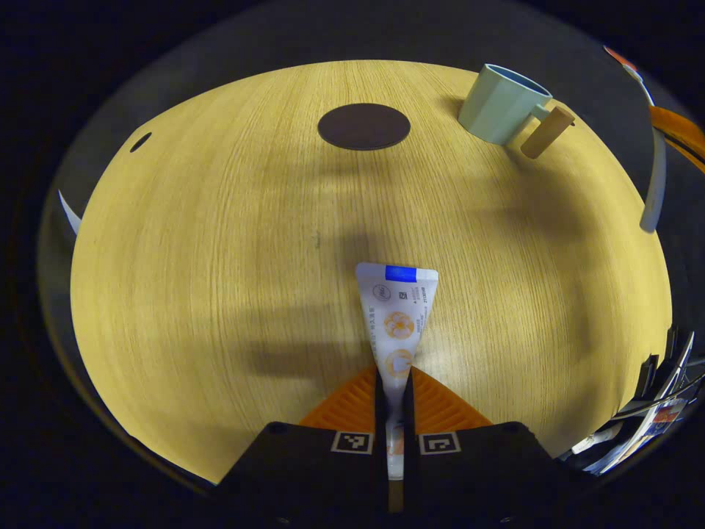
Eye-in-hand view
Prompt: Locate the wooden desktop with one point.
Response: 217,242

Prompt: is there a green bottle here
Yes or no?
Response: No.

